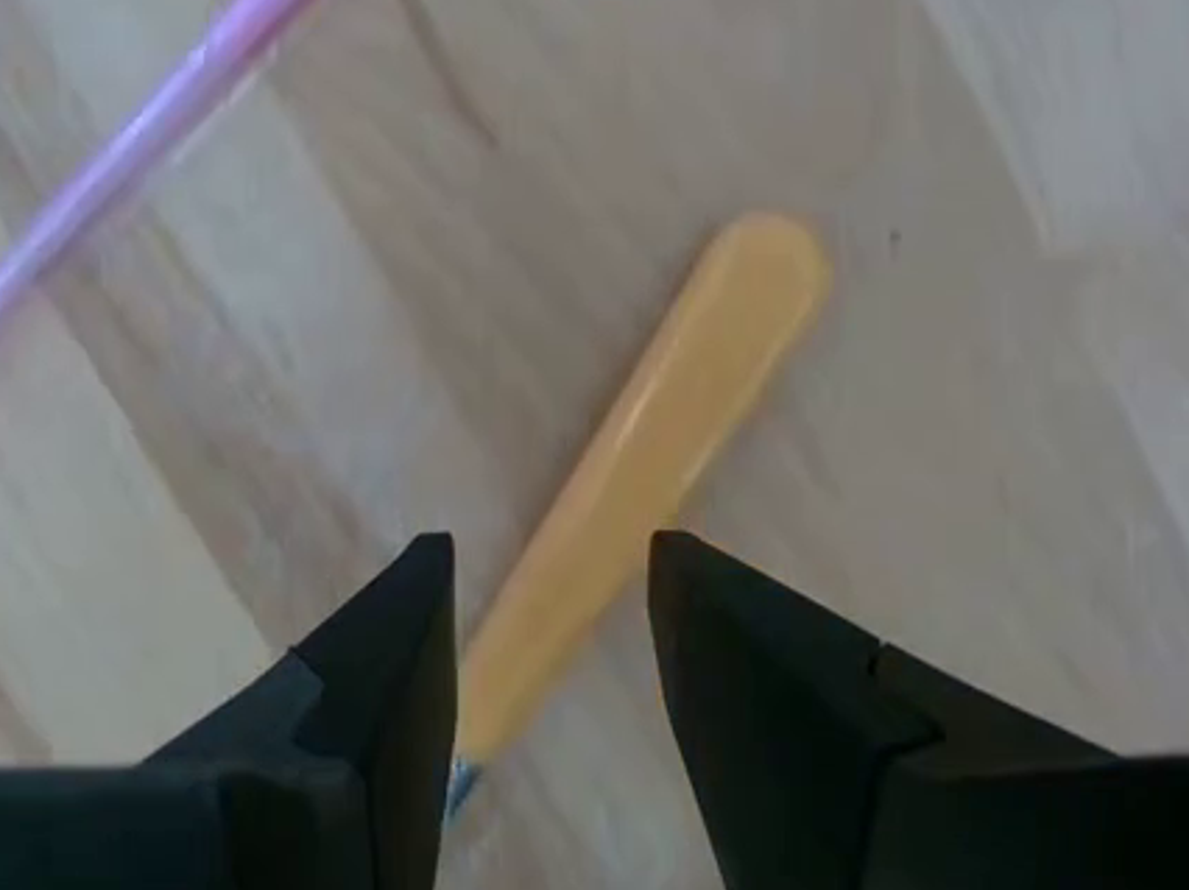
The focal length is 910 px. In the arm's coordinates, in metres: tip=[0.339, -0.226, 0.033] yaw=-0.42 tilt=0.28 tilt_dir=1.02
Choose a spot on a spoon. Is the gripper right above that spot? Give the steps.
Spoon: pixel (637, 500)
Where the gripper would land: (516, 503)
Error right in the picture ~ 0.019 m
Error up in the picture ~ 0.002 m
Picture right, in the arm's axes = (cos(yaw), sin(yaw)) = (cos(-0.42), sin(-0.42)) = (0.913, -0.408)
Picture up, in the arm's axes = (-sin(yaw), cos(yaw)) = (0.408, 0.913)
Move = error right * picture right + error up * picture up = 0.019 * (0.913, -0.408) + 0.002 * (0.408, 0.913) = (0.018, -0.006) m
Target = tip + move = (0.339, -0.226) + (0.018, -0.006) = (0.357, -0.232) m
Length of the move = sqrt(0.018**2 + (-0.006)**2) = 0.019 m
Lined up (within 0.02 m)? 0.019 < 0.02, so yes
